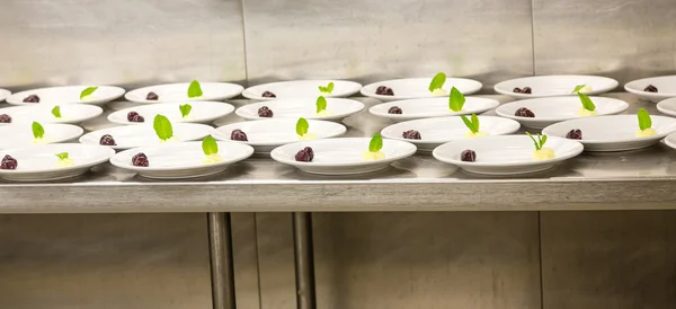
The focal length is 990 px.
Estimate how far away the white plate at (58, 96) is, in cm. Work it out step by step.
Endpoints: (11, 95), (123, 95)
True size: about 32.0 cm
Size in the image = 123 - 11 = 112 px
Distance from the camera = focal length * true size / size in the image = 990 * 32.0 / 112 = 282.9 cm
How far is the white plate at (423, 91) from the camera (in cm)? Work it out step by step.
Endpoints: (359, 92), (481, 82)
True size: about 32.7 cm
Size in the image = sqrt((481 - 359)^2 + (92 - 82)^2) = 122 px
Distance from the camera = focal length * true size / size in the image = 990 * 32.7 / 122 = 265.4 cm
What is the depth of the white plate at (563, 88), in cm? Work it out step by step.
Endpoints: (494, 89), (617, 81)
True size: about 32.4 cm
Size in the image = sqrt((617 - 494)^2 + (89 - 81)^2) = 123 px
Distance from the camera = focal length * true size / size in the image = 990 * 32.4 / 123 = 260.8 cm
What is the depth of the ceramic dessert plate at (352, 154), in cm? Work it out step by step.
Endpoints: (270, 152), (415, 152)
True size: about 28.4 cm
Size in the image = 415 - 270 = 145 px
Distance from the camera = focal length * true size / size in the image = 990 * 28.4 / 145 = 193.9 cm
